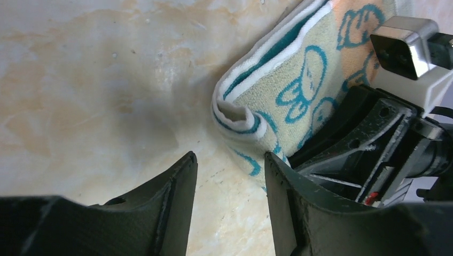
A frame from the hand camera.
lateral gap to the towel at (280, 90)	3.7 centimetres right.
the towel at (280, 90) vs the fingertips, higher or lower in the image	Higher.
